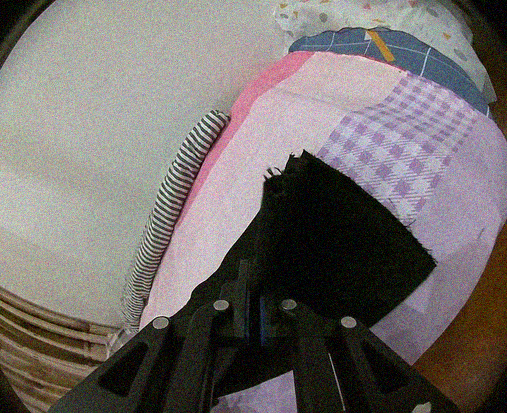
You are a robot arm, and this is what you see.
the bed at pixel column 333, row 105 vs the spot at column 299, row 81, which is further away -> The spot at column 299, row 81
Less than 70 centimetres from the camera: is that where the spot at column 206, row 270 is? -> Yes
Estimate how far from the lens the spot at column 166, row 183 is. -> 51.4 centimetres
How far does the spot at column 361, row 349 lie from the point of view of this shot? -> 4.9 centimetres
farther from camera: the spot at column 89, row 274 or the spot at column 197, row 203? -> The spot at column 89, row 274
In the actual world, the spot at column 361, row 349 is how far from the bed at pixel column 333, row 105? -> 27.1 centimetres
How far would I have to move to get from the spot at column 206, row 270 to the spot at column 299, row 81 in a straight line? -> 41.3 centimetres
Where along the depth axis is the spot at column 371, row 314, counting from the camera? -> 12.0 centimetres
